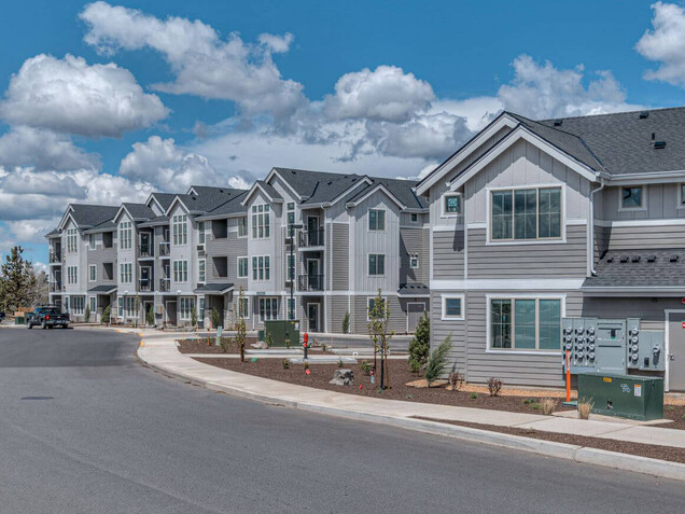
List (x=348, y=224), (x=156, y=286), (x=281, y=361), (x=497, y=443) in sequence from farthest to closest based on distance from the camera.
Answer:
(x=156, y=286) → (x=348, y=224) → (x=281, y=361) → (x=497, y=443)

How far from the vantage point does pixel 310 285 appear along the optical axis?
57.6 metres

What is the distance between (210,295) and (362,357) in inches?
1382

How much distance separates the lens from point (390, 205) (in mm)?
56925

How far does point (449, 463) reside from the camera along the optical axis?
41.2ft

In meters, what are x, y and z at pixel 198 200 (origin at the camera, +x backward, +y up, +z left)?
(-72.17, 4.39, 11.23)

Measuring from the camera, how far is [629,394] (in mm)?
16335

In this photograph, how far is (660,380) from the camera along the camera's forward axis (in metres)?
16.4

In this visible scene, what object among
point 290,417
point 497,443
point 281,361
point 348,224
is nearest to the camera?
point 497,443

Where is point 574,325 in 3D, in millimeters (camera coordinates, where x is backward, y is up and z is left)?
(-21662, -1701, -5725)

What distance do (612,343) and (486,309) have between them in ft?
11.7

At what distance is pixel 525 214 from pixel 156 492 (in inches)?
572

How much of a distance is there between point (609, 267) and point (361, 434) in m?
9.62

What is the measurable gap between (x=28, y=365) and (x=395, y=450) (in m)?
21.8

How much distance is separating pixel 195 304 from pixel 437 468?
6045 cm

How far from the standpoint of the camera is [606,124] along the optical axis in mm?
26421

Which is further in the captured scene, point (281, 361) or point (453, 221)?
point (281, 361)

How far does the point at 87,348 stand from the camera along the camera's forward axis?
140ft

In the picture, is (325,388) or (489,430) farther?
(325,388)

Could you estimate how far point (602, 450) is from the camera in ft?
41.7

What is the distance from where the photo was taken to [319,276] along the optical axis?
57.1m

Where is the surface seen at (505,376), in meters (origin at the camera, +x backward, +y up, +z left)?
(-22.90, -3.11, -4.23)
